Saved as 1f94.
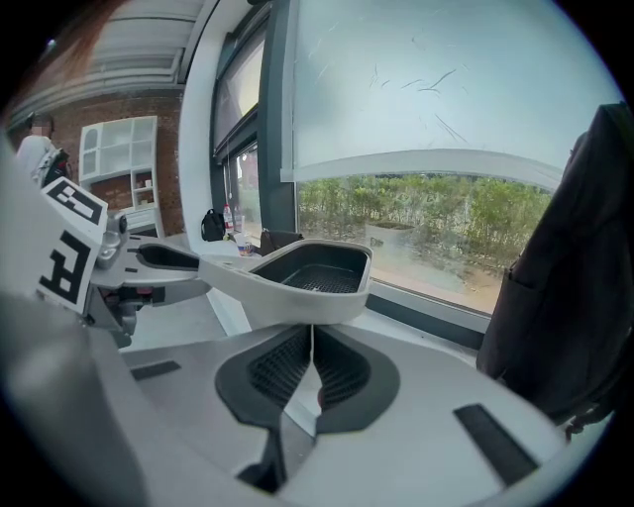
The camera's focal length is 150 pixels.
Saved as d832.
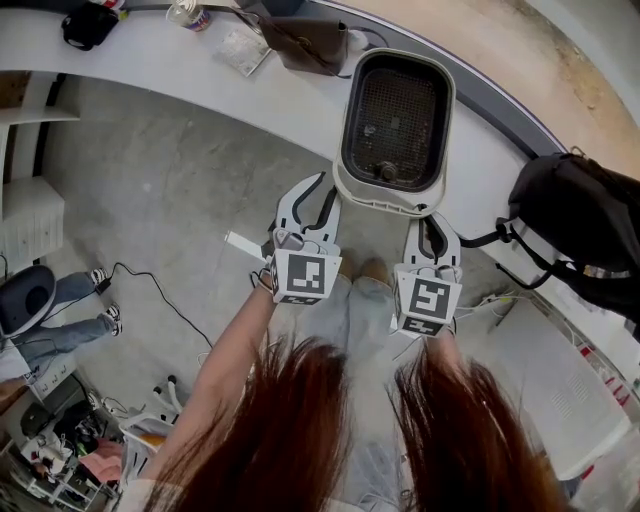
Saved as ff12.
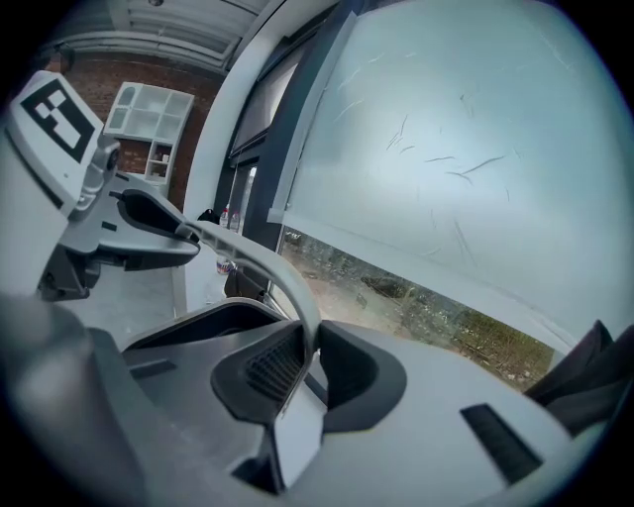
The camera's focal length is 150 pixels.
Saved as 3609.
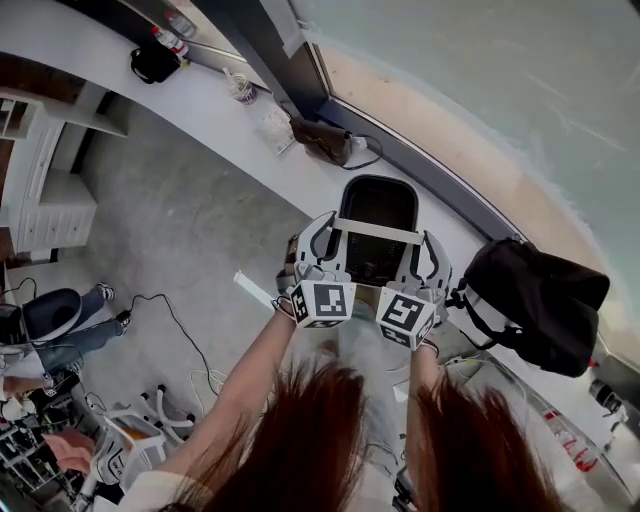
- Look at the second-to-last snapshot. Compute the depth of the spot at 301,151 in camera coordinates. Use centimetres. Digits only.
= 47.0
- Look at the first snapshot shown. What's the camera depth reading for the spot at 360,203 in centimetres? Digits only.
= 43.0
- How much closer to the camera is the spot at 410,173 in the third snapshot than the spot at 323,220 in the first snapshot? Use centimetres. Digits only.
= 30.2
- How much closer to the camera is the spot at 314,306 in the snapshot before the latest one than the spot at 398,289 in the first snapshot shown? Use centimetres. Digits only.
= 28.5
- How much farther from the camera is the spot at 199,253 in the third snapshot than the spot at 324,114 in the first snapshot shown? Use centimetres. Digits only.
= 43.8
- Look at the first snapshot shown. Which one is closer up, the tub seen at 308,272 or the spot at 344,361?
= spot at 344,361
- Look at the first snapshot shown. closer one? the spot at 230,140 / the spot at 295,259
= spot at 295,259
